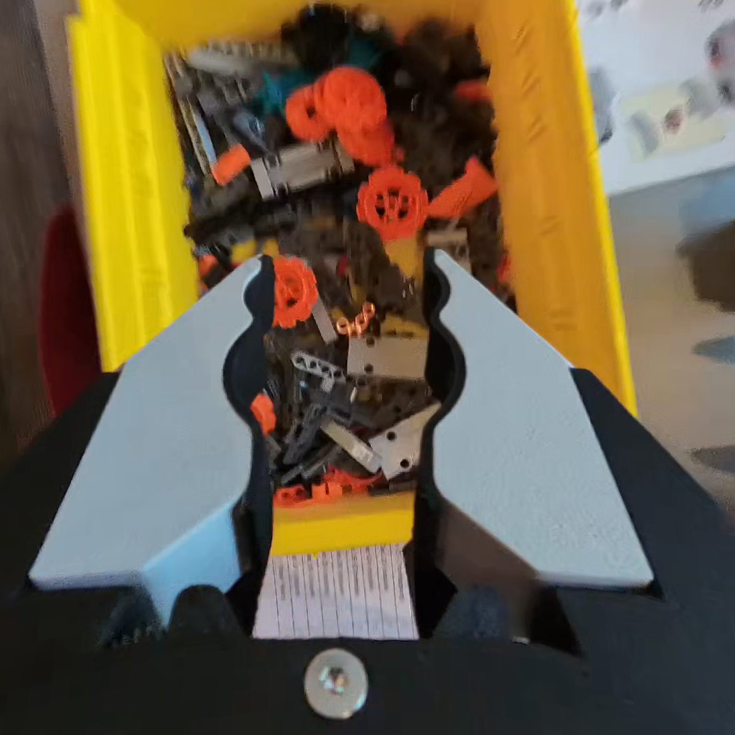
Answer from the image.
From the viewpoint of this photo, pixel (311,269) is 12.1 inches away.
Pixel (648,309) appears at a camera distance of 12.7 inches.
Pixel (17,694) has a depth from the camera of 2.2 inches.
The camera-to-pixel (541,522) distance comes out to 2.8 inches.
